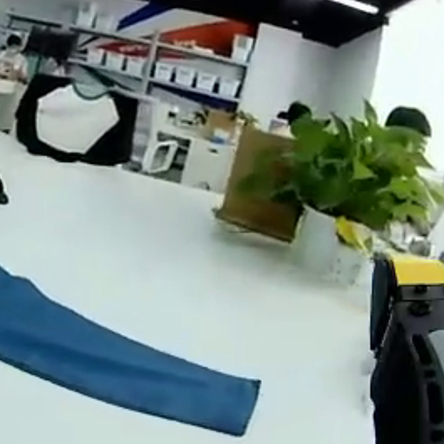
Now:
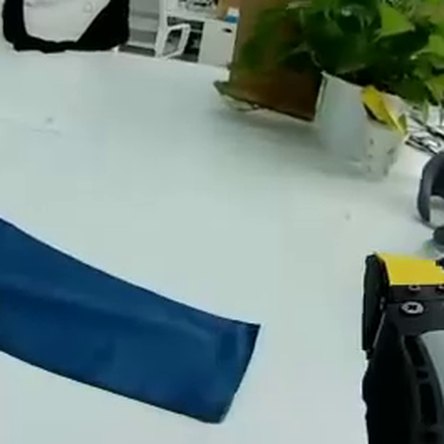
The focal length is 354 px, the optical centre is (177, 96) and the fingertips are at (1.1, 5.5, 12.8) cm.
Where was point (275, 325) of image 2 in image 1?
[273, 385]
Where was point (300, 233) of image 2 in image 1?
[284, 326]
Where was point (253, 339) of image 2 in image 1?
[257, 391]
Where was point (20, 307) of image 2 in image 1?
[66, 357]
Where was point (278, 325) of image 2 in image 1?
[276, 386]
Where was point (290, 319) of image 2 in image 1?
[281, 380]
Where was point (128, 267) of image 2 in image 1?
[152, 337]
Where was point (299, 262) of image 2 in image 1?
[285, 345]
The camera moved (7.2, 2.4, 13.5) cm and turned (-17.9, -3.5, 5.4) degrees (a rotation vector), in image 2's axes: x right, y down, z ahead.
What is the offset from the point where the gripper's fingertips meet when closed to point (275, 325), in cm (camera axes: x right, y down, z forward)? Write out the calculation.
Match in image 1: (273, 385)
Lens distortion: too large to triangulate
Depth: about 22.3 cm
Right of the camera: about 7.5 cm
Down from the camera: about 17.7 cm
From the fingertips = (right, down, depth) - fingertips = (7.5, 17.7, 22.3) - (1.1, 5.5, 12.8) = (6.4, 12.2, 9.5) cm
Between the fingers? no
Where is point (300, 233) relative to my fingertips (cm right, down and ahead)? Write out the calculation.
Match in image 1: (284, 326)
Lens distortion: too large to triangulate
Depth: about 34.3 cm
Right of the camera: about 13.2 cm
Down from the camera: about 14.7 cm
From the fingertips = (right, down, depth) - fingertips = (13.2, 14.7, 34.3) - (1.1, 5.5, 12.8) = (12.1, 9.2, 21.5) cm
Between the fingers? no
